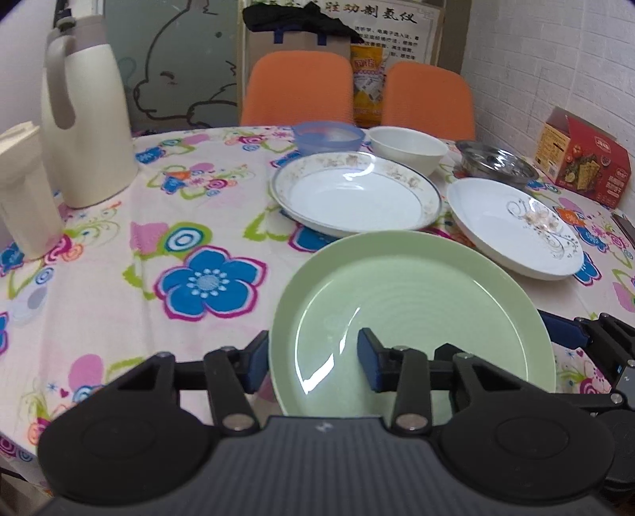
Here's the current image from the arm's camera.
How far is pixel (x=323, y=145) from where the picture was taken (centimetres)? Reply in plain English.
Answer:
Looks like 34.8cm.
Do you think pixel (x=468, y=206) or pixel (x=264, y=131) is closer to the camera? Reply in plain English.
Answer:
Pixel (x=468, y=206) is closest.
Which is farther out, pixel (x=241, y=150) or pixel (x=418, y=38)? Reply in plain English.
Answer:
Pixel (x=418, y=38), by depth.
Estimate how far pixel (x=299, y=109) lies from pixel (x=241, y=150) in the physical scene. Report lengths in centimetres. Reply in plain English.
Answer:
Approximately 54.0cm.
How far would I have to move to get from pixel (x=347, y=84) to pixel (x=264, y=131) in a straight line (centimetres)? Reply in plain English.
Answer:
Best guess: 48.5cm.
